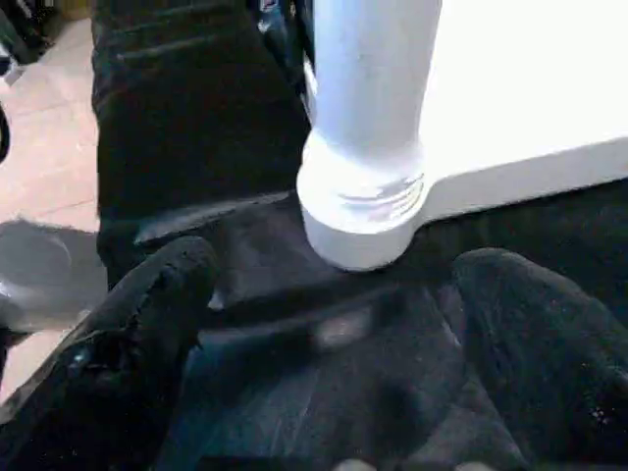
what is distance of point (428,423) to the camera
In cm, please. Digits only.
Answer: 13.8
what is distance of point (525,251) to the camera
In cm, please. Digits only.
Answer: 17.8
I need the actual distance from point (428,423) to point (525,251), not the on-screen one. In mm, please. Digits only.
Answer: 92
